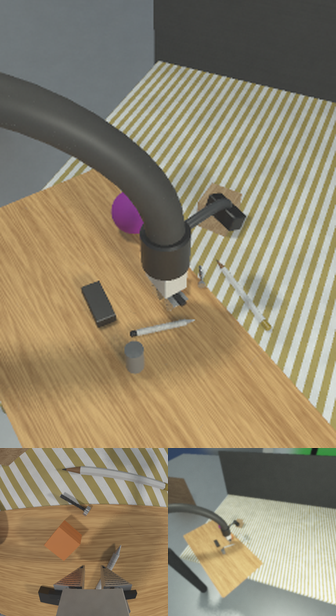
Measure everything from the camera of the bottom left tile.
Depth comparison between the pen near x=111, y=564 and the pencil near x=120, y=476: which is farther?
The pen.

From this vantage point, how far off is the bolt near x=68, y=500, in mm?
128 millimetres.

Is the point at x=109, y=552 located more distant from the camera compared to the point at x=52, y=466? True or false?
True.

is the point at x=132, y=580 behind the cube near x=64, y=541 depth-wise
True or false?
True.

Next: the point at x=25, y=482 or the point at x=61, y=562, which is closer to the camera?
The point at x=25, y=482.

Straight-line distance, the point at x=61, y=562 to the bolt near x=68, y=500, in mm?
90 millimetres.

